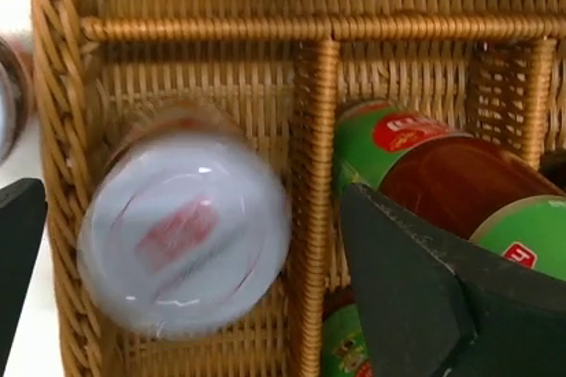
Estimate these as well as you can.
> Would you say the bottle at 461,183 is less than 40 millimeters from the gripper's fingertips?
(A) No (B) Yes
A
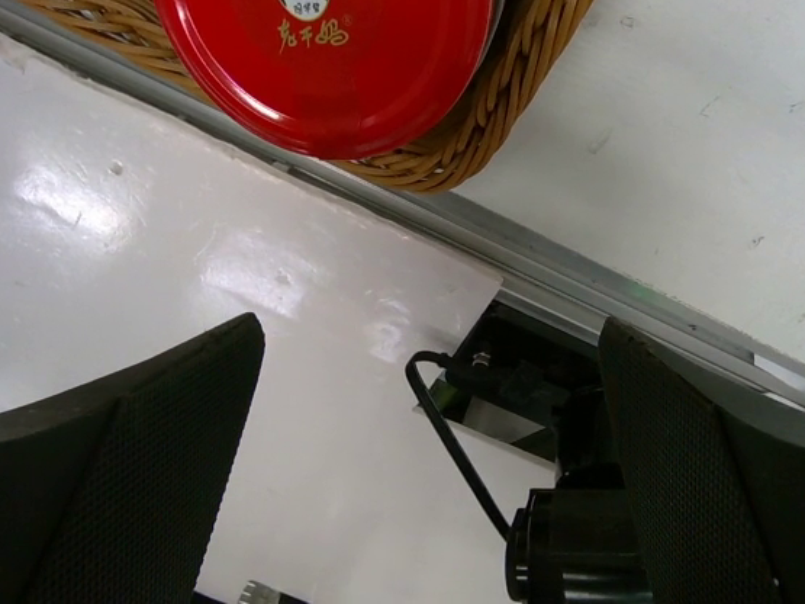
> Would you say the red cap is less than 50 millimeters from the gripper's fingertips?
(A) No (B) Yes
A
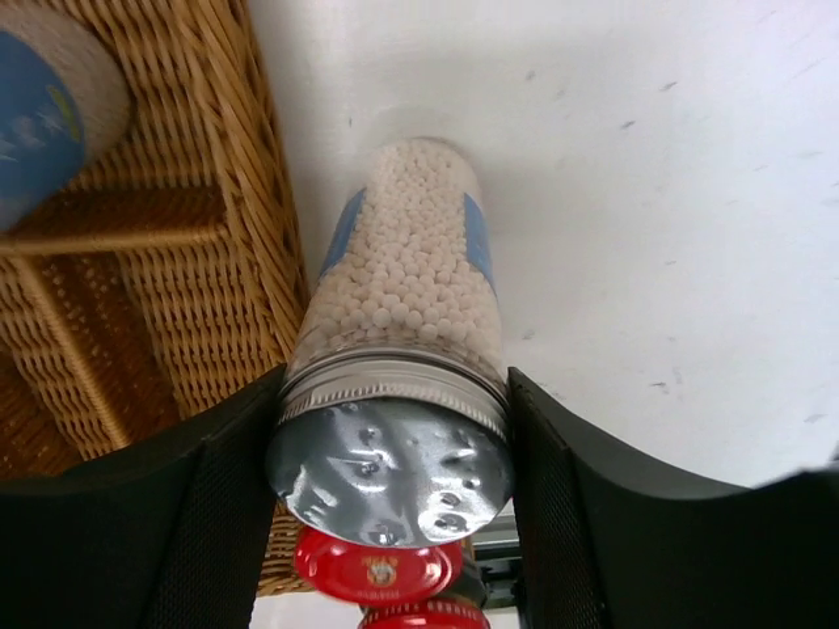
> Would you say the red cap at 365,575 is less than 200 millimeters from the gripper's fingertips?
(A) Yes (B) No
A
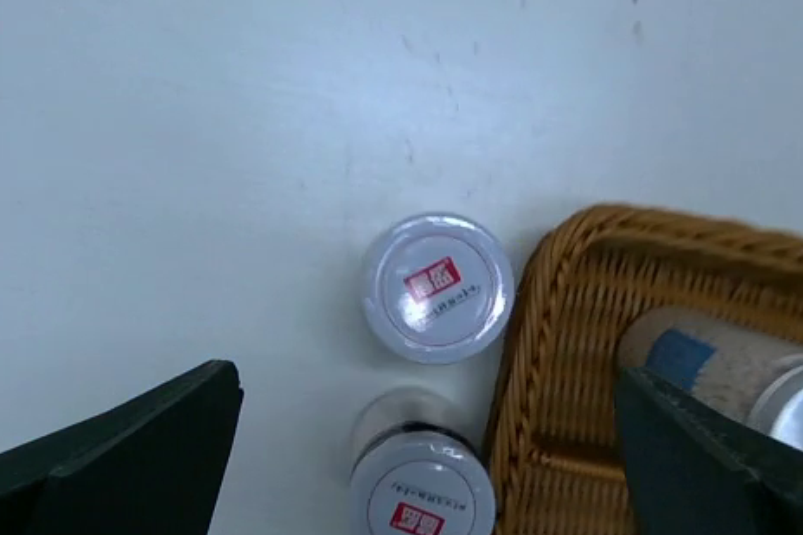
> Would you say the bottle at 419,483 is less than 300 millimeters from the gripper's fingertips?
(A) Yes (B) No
A
